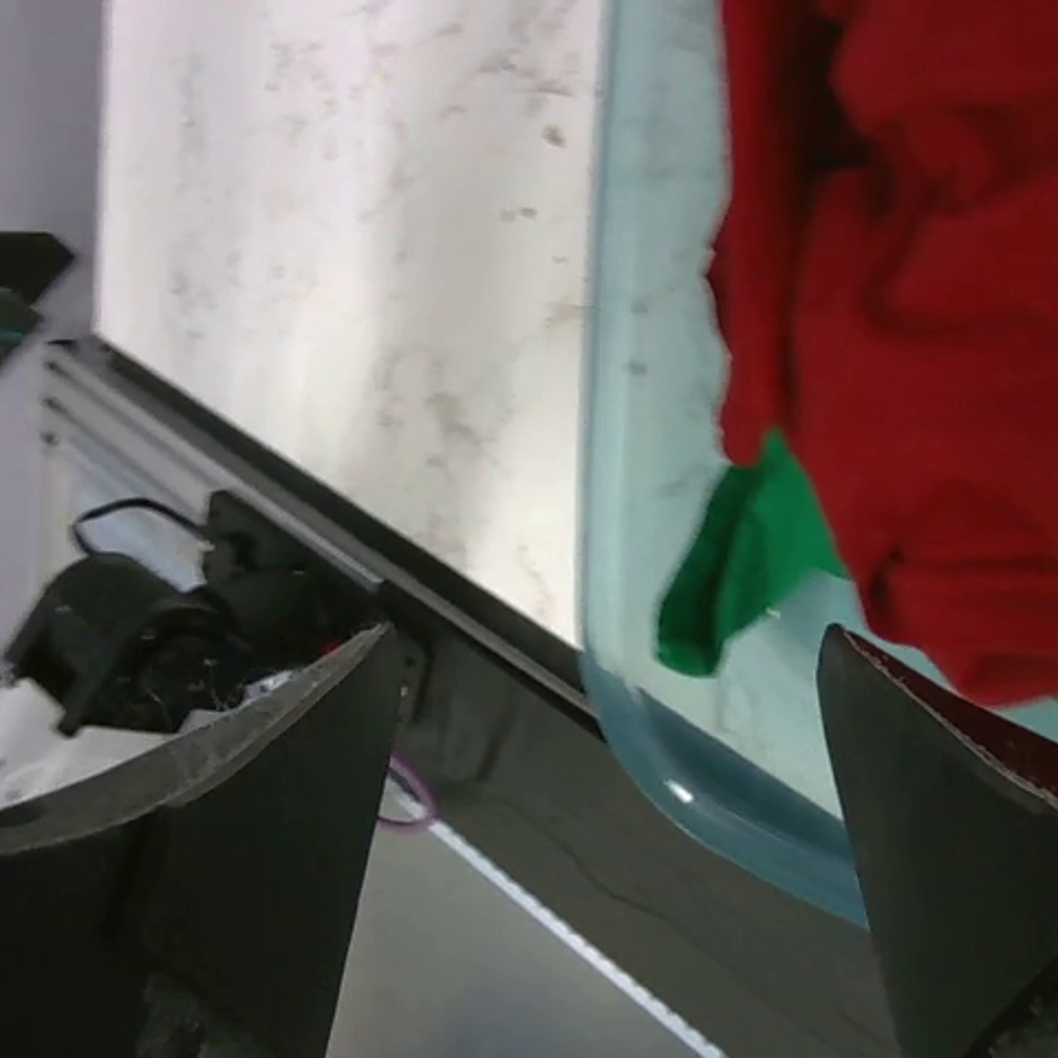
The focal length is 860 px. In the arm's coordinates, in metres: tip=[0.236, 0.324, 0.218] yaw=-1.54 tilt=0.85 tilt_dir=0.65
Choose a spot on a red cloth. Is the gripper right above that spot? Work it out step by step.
Red cloth: at (1021, 247)
Going straight down, the gripper lands at: (858, 521)
Gap right in the image ≈ 0.044 m
Gap up in the image ≈ 0.075 m
Image right, in the arm's axes = (cos(yaw), sin(yaw)) = (cos(-1.54), sin(-1.54)) = (0.031, -1.000)
Image up, in the arm's axes = (-sin(yaw), cos(yaw)) = (1.000, 0.031)
Move = gap right × image right + gap up × image up = 0.044 × (0.031, -1.000) + 0.075 × (1.000, 0.031) = (0.076, -0.042) m
Goal = tip + move = (0.236, 0.324) + (0.076, -0.042) = (0.312, 0.282) m
Length of the move = √(0.076² + (-0.042)²) = 0.087 m
Lined up (within 0.02 m)? 0.087 ≥ 0.02, so no
